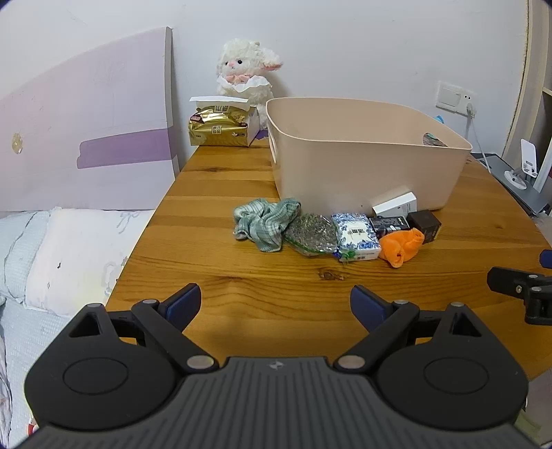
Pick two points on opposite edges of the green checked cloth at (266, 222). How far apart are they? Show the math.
Actual size ≈ 6.0 cm
Endpoints: (266, 200), (266, 251)
Size in the image = 251 - 200 = 51 px
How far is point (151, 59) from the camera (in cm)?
52.2
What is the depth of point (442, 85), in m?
0.588
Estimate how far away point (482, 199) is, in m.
0.398
